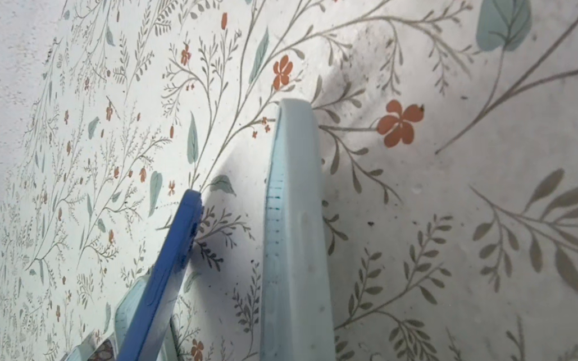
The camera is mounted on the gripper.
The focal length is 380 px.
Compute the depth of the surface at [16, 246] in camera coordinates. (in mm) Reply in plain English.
Along the camera's viewing axis, the surface at [16, 246] is 636 millimetres out.
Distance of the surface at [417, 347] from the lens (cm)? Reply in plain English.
The z-distance from the camera to the surface at [417, 347] is 13.2 centimetres.
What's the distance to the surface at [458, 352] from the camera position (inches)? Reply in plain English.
The surface at [458, 352] appears at a camera distance of 4.8 inches.
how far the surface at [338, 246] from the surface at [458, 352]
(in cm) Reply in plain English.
Going straight from the surface at [338, 246] to the surface at [458, 352] covers 5.9 centimetres.
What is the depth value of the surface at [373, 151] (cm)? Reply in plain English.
Measured from the camera, the surface at [373, 151] is 15.0 centimetres away.
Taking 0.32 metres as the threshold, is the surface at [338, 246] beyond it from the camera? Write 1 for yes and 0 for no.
0
